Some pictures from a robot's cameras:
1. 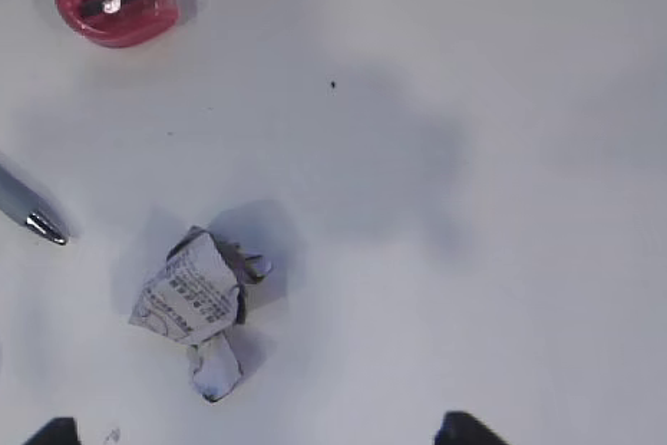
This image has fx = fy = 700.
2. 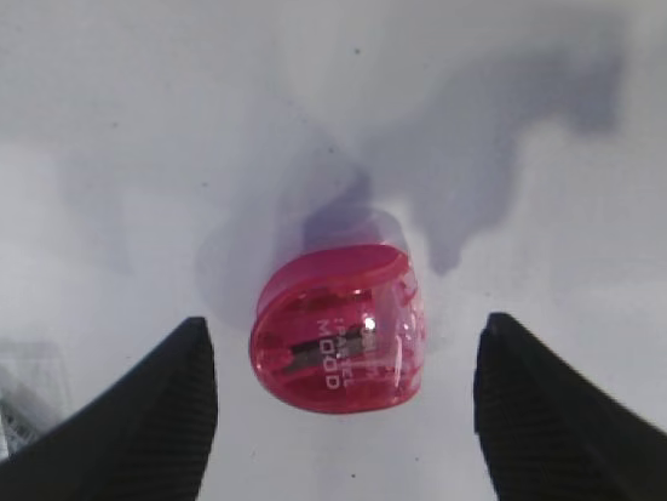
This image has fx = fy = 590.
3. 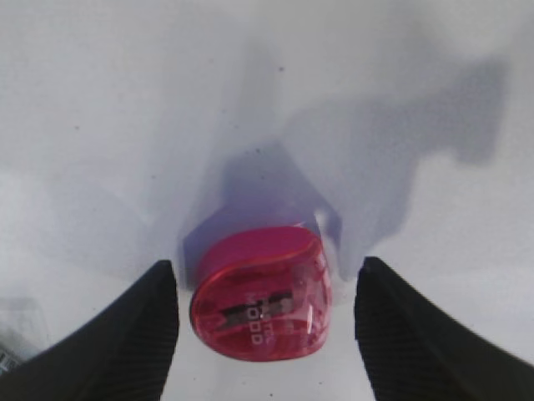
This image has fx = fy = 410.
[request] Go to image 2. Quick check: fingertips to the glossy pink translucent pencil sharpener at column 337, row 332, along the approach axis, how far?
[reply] 1.1 centimeters
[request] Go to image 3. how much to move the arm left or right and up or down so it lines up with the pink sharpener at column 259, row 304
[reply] Left: 0.2 centimeters; down: 0.5 centimeters
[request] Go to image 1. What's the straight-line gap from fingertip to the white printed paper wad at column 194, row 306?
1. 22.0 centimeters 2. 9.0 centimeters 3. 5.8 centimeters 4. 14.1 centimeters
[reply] 4
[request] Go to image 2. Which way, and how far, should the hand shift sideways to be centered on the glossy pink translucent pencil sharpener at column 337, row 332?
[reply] Left: 0.1 centimeters
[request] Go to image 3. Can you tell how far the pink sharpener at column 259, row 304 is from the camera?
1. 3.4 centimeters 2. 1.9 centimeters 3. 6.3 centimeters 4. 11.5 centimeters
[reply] 4
